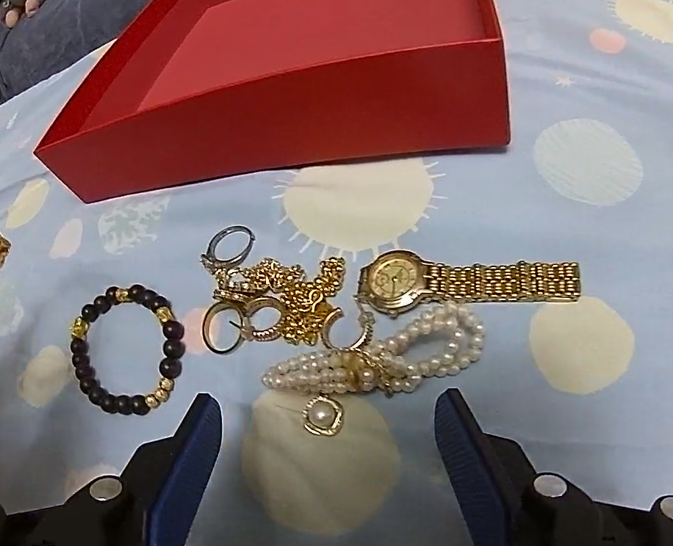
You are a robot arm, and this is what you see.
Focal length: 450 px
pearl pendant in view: true
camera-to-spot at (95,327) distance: 189 mm
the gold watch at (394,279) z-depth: 152 mm
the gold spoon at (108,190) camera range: gold spoon not found
